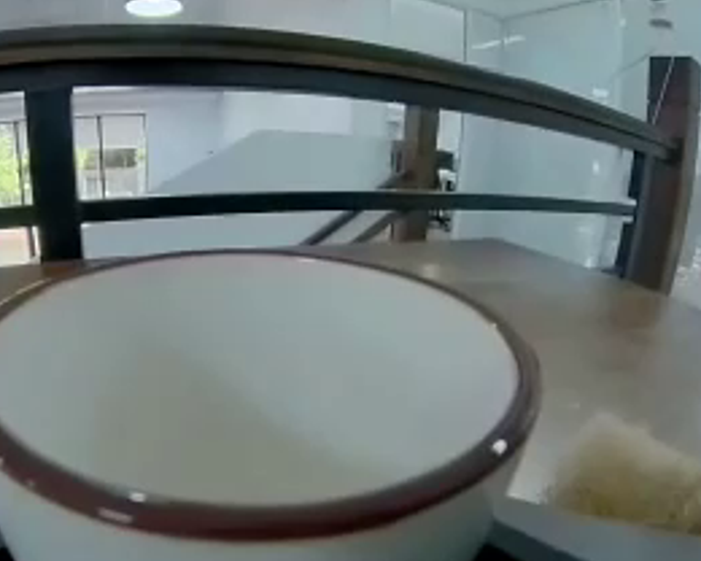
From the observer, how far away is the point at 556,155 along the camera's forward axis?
12.573ft

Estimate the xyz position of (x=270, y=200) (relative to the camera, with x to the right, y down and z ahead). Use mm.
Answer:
(-114, -119, 593)

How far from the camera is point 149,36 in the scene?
17.08 inches

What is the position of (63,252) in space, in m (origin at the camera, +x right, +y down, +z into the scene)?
(-0.369, -0.042, 0.442)

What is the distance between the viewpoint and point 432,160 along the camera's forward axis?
2523 millimetres

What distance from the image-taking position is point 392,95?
0.648 m

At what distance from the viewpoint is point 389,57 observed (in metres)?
0.613

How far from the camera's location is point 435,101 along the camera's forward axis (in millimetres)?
691

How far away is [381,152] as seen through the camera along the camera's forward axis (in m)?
2.724

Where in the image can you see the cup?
(244, 427)

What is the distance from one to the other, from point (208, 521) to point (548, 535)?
0.245 ft

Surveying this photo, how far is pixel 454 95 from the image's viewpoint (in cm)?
70.1

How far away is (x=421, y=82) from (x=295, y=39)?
0.227 m

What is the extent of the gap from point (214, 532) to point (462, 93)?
0.784 m
